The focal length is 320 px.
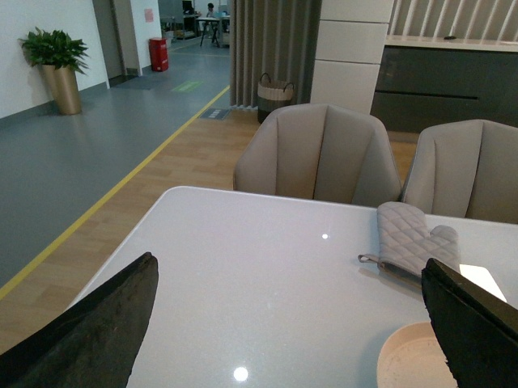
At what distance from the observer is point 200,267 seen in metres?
0.592

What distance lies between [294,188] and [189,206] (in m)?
0.315

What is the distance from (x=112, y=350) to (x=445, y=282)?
8.8cm

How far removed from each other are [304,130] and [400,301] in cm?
50.5

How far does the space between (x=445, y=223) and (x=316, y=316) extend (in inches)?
16.82

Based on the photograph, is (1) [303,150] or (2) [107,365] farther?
(1) [303,150]

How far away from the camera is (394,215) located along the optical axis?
2.295ft

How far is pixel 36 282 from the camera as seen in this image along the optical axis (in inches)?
54.66

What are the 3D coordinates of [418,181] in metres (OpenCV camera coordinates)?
(0.411, -0.044, 0.830)

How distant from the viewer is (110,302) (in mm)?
75

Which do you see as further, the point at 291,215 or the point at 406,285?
the point at 291,215

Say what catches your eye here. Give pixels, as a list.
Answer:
- red bin (159, 54)
- potted plant (56, 65)

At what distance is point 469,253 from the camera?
2.106 feet

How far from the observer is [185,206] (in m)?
0.782

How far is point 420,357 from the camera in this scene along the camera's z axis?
43.5 cm

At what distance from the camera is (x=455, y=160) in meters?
0.832

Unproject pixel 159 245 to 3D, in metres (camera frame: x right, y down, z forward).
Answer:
(-0.198, 0.094, 0.646)

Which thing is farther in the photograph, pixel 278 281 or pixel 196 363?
pixel 278 281
